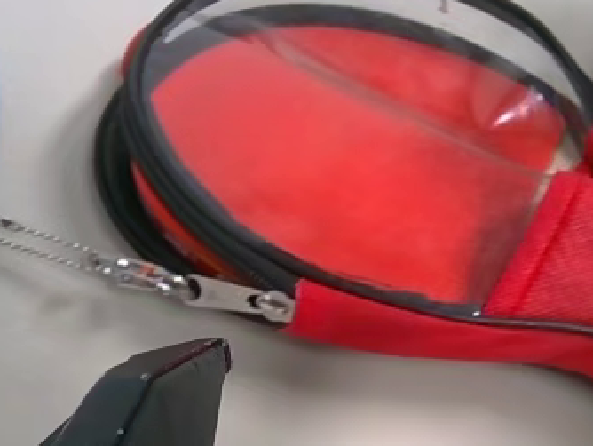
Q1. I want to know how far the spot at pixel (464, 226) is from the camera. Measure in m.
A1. Around 0.222 meters.

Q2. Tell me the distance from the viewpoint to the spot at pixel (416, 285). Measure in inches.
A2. 8.0 inches from the camera.

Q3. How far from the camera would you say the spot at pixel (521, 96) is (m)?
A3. Its depth is about 0.270 meters.

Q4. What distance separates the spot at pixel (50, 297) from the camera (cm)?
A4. Looks like 21.1 centimeters.

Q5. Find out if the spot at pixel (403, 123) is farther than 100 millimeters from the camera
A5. yes

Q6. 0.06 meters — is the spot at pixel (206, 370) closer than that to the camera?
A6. no

